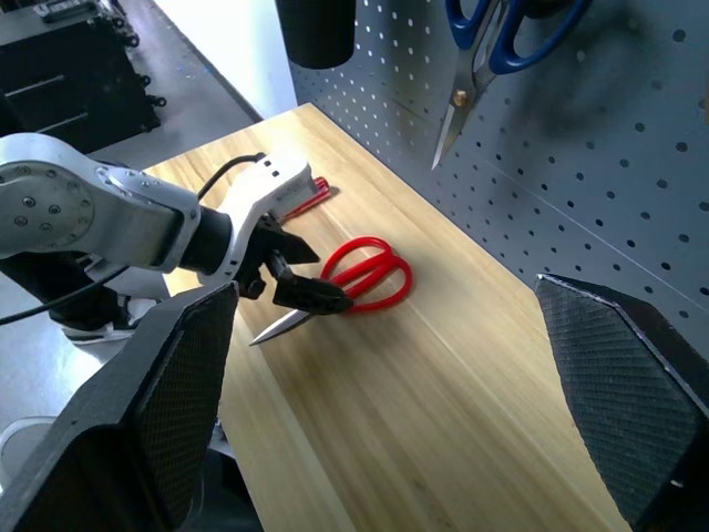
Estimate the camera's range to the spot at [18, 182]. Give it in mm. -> Around 223 mm.
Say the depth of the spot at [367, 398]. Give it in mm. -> Looks like 356 mm.
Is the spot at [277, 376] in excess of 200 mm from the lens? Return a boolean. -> true
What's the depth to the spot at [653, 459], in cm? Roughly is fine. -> Around 7 cm.
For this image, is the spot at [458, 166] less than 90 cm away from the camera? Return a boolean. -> true
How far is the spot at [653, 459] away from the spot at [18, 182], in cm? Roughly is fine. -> Best guess: 28 cm.
